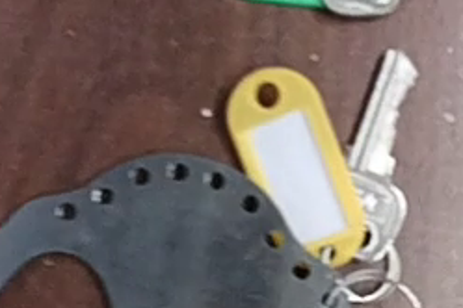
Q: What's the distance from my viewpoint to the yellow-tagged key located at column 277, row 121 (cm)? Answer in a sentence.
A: The camera is separated from the yellow-tagged key located at column 277, row 121 by 14.5 cm.
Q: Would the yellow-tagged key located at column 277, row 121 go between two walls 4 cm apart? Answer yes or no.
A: Yes.
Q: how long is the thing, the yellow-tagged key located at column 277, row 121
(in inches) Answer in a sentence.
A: The maximum extent of the yellow-tagged key located at column 277, row 121 is roughly 1.9 in.
